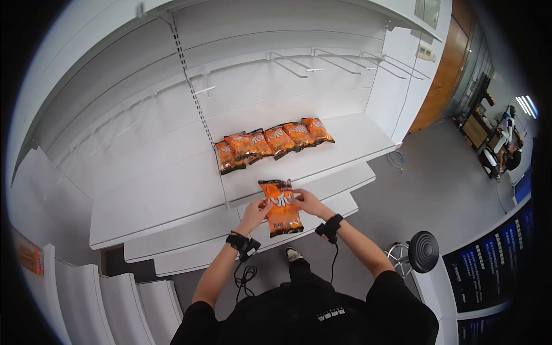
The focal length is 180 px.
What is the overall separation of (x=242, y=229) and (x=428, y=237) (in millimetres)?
1121

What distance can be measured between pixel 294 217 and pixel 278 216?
50 mm

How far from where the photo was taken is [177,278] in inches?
43.48

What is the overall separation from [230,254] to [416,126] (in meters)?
2.303

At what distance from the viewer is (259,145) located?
2.342ft

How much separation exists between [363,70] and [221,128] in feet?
2.331

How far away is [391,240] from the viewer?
118.7 centimetres

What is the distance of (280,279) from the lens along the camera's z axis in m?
1.059

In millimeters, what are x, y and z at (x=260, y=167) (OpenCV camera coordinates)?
(-57, -43, 706)

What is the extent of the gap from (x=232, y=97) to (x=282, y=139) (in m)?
0.267

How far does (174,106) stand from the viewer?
1.704 feet

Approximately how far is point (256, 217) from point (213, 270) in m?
0.181

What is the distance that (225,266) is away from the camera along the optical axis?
371 millimetres

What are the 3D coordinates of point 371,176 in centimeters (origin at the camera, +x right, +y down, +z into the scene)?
(59.6, -0.8, 97.8)

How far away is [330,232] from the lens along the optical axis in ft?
1.480

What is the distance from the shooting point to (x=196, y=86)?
503 mm

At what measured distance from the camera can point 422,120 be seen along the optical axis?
1.476 metres

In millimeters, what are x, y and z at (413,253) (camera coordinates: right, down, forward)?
(827, 447, 738)
